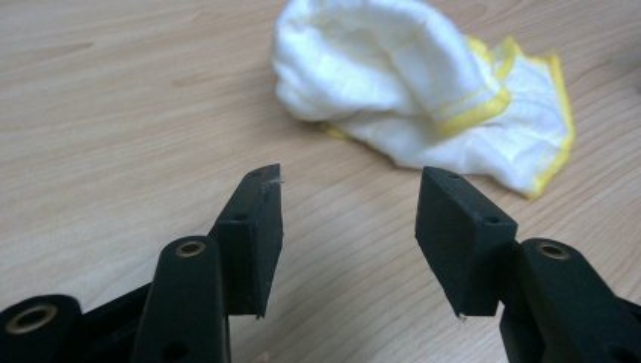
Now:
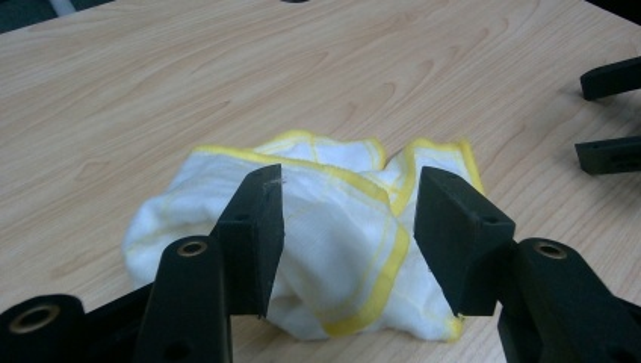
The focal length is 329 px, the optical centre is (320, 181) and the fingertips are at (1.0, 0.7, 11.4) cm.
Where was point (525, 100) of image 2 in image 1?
[612, 41]
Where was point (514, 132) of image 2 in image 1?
[599, 63]
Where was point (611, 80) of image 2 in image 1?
out of view
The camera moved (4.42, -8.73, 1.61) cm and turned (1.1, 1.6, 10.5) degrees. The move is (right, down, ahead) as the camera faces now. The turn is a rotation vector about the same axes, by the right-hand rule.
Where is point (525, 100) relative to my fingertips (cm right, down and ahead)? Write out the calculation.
Same point in image 1: (612, 41)
Lens distortion: small
Corrected for the turn = (612, 41) rotated by (-1.1, -1.6, -10.5) degrees = (565, 3)
Disparity in y = 3 − 100 = -97 px
Pixels from centre = 3 − 181 = -178 px
Depth = (focal length × move down − pixels from centre × move ahead) / disparity = (329 × (-8.73) − (-178) × 1.61) / (-97) = (-2872.17 − (-286.58)) / (-97) = -2585.59 / (-97) = 26.7 cm
Right of the camera = (x − centre x) × depth / focal length = (525 − 320) × 26.7 / 329 = 16.6 cm
Down from the camera = (y − centre y) × depth / focal length = (100 − 181) × 26.7 / 329 = -6.6 cm
From the fingertips = (right, down, depth) − fingertips = (16.6, -6.6, 26.7) − (1.0, 0.7, 11.4) = (15.6, -7.3, 15.3) cm
Would closing now pinch that exact spot? no
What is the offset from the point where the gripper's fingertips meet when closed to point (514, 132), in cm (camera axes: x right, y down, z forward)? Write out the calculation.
Same point in image 1: (599, 63)
Lens distortion: small
Corrected for the turn = (599, 63) rotated by (-1.1, -1.6, -10.5) degrees = (557, 26)
Disparity in y = 26 − 132 = -106 px
Pixels from centre = 26 − 181 = -155 px
Depth = (focal length × move down − pixels from centre × move ahead) / disparity = (329 × (-8.73) − (-155) × 1.61) / (-106) = (-2872.17 − (-249.55)) / (-106) = -2622.62 / (-106) = 24.7 cm
Right of the camera ≈ 14.7 cm
Down from the camera ≈ -3.8 cm
From the fingertips = (right, down, depth) − fingertips = (14.7, -3.8, 24.7) − (1.0, 0.7, 11.4) = (13.7, -4.5, 13.3) cm
Would closing now pinch that exact spot? no
